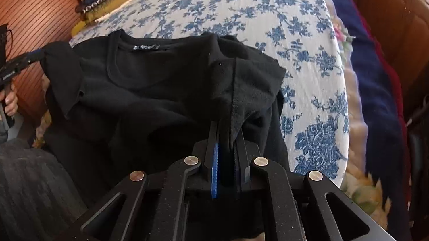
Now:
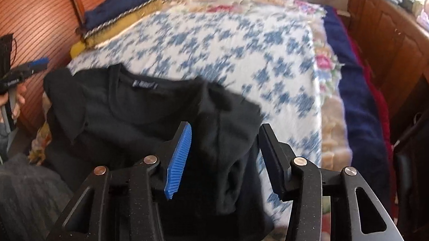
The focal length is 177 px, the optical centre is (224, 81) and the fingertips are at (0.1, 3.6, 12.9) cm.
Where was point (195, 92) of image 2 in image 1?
[203, 46]
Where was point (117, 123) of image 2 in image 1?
[115, 90]
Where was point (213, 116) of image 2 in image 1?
[227, 62]
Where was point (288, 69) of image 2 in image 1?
[304, 28]
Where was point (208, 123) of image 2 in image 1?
[221, 70]
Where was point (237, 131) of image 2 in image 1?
[256, 79]
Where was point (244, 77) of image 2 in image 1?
[257, 36]
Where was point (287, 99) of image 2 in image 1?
[306, 57]
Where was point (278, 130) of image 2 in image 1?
[299, 90]
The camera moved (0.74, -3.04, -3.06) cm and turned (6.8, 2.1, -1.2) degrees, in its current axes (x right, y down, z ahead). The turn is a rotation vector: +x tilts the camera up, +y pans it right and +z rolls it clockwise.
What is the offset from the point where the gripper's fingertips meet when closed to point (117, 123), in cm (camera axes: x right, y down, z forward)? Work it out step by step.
In image 1: (115, 90)
Lens distortion: too large to triangulate
Estimated depth ≈ 22.0 cm
Right of the camera ≈ -15.6 cm
Down from the camera ≈ 6.2 cm
Offset = (right, down, depth) − fingertips = (-15.6, 6.2, 22.0) − (0.1, 3.6, 12.9) = (-15.7, 2.6, 9.1) cm
Between the fingers? no
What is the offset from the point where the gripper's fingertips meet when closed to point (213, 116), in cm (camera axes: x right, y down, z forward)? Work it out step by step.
In image 1: (227, 62)
Lens distortion: small
With the camera's turn undone = (227, 62) rotated by (-6.8, -2.1, 1.2) degrees = (221, 83)
Parallax in y = 83 − 116 = -33 px
Pixels from centre = 83 − 81 = 2 px
Depth = (focal length × move down − pixels from centre × move ahead) ÷ parallax = (177 × (-3.04) − 2 × (-3.06)) ÷ (-33) = (-538.08 − (-6.12)) ÷ (-33) = -531.96 ÷ (-33) = 16.1 cm
Right of the camera = (x − centre x) × depth ÷ focal length = (213 − 224) × 16.1 ÷ 177 = -1.0 cm
Down from the camera = (y − centre y) × depth ÷ focal length = (116 − 81) × 16.1 ÷ 177 = 3.2 cm
Offset = (right, down, depth) − fingertips = (-1.0, 3.2, 16.1) − (0.1, 3.6, 12.9) = (-1.1, -0.4, 3.2) cm
Between the fingers? no
